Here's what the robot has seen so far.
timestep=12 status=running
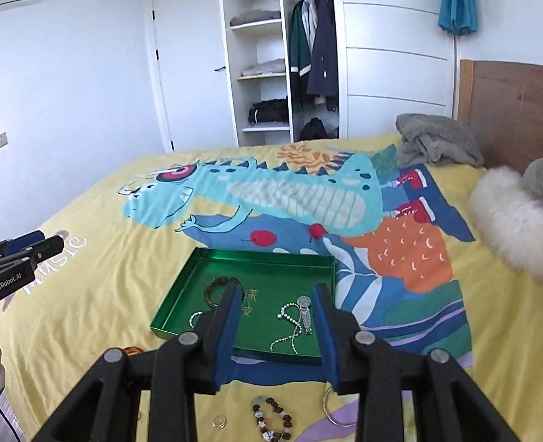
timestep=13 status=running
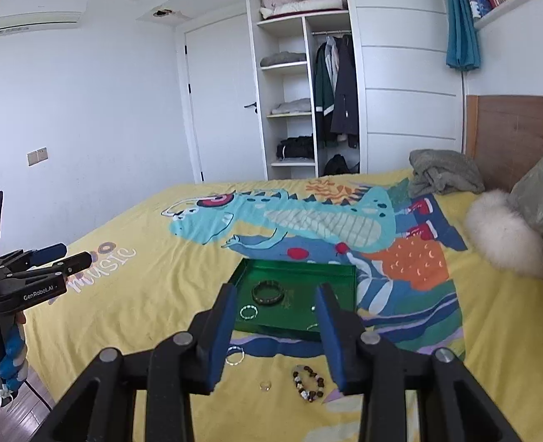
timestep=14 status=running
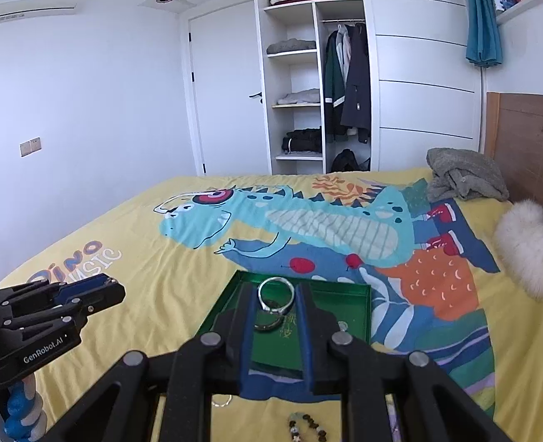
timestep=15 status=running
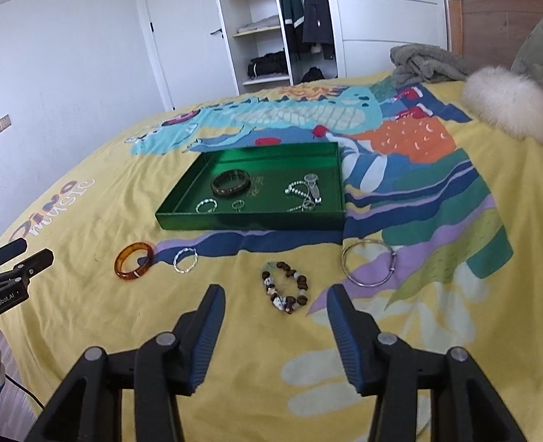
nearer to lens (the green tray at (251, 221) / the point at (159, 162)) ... The green tray at (251, 221).
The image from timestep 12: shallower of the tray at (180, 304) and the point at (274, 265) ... The tray at (180, 304).
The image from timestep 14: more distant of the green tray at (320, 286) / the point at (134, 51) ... The point at (134, 51).
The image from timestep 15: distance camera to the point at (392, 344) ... 7cm.
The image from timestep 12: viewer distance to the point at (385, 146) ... 102cm.
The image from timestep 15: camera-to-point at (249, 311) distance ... 27cm.
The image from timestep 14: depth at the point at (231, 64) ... 209cm.
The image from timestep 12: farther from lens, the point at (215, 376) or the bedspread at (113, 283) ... The bedspread at (113, 283).
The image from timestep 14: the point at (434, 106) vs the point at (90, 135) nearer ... The point at (434, 106).
